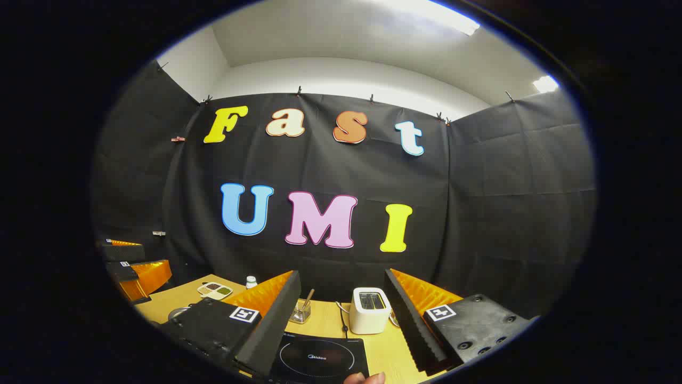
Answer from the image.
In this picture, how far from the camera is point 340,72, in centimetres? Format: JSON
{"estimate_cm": 126.8}
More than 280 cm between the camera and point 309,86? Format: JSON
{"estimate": false}
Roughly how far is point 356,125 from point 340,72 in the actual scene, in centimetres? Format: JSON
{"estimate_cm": 89.5}
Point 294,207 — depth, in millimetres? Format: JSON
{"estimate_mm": 902}
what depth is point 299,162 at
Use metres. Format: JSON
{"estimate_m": 0.946}
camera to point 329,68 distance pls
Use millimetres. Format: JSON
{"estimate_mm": 1228}
